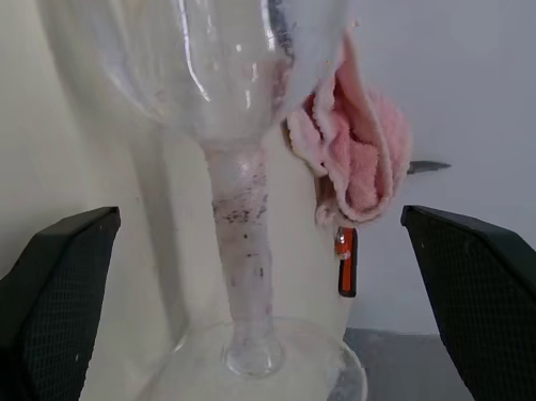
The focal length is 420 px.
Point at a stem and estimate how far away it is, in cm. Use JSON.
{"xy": [253, 355], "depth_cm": 13.7}
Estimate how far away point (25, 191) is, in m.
0.10
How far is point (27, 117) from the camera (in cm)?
10.2
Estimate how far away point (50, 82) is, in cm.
10.9
